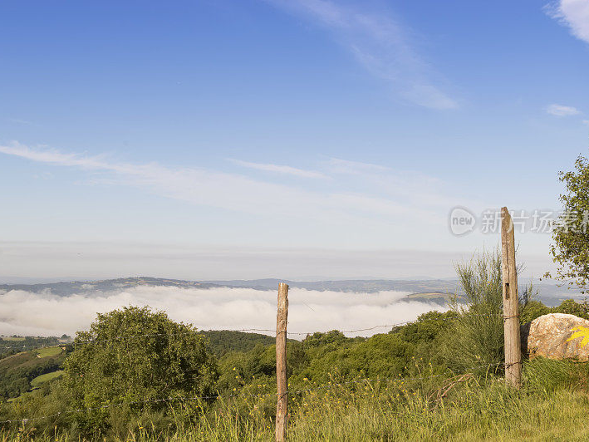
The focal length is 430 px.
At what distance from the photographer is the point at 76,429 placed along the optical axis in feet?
26.8

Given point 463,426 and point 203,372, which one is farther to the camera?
point 203,372

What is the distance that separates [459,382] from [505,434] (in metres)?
2.63

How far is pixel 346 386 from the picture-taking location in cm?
795

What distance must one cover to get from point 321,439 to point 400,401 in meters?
2.33

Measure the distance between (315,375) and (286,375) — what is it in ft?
86.1

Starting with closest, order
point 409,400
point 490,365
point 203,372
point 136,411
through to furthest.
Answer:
point 409,400
point 490,365
point 136,411
point 203,372

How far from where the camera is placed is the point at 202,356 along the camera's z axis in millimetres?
29684

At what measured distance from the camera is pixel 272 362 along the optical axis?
48.1m

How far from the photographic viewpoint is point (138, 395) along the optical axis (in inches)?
1009

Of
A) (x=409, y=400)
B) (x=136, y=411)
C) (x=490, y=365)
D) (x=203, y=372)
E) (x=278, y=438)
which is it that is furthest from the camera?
(x=203, y=372)

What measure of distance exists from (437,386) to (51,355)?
7544 centimetres

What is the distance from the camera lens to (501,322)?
8873 mm

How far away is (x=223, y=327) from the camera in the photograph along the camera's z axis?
7418 mm

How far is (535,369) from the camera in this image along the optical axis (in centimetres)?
808

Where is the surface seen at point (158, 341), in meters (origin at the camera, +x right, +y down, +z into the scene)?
(-8.96, 7.97, 28.30)

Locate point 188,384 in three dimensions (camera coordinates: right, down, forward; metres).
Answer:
(-6.87, 10.65, 27.97)

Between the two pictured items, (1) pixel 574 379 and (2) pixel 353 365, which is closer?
(1) pixel 574 379

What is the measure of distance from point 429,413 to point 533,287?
5415mm

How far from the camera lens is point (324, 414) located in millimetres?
6601

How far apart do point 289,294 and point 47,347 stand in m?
4.82

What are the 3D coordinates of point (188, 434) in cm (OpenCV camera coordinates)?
(-145, 294, 592)
